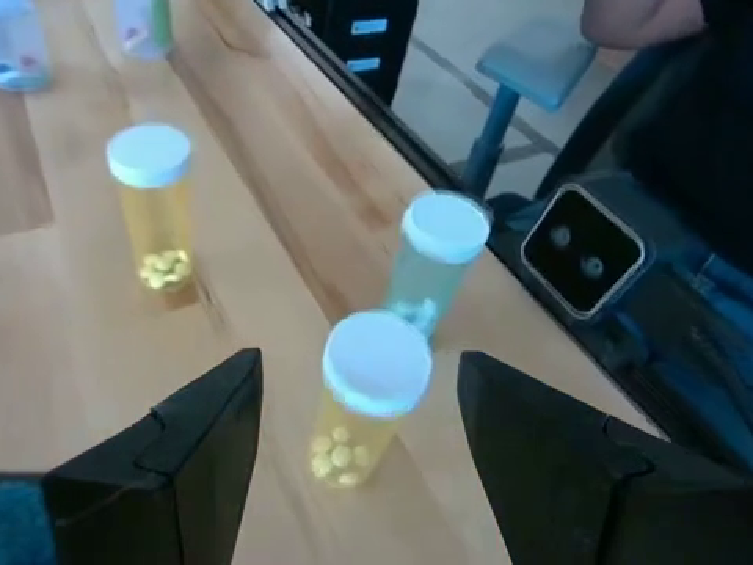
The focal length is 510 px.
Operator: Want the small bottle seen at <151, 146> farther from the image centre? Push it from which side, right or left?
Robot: right
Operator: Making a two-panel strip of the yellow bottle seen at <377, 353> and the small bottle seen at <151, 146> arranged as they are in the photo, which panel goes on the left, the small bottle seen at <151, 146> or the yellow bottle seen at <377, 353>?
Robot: the small bottle
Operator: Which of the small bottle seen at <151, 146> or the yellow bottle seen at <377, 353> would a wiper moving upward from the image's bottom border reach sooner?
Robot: the yellow bottle
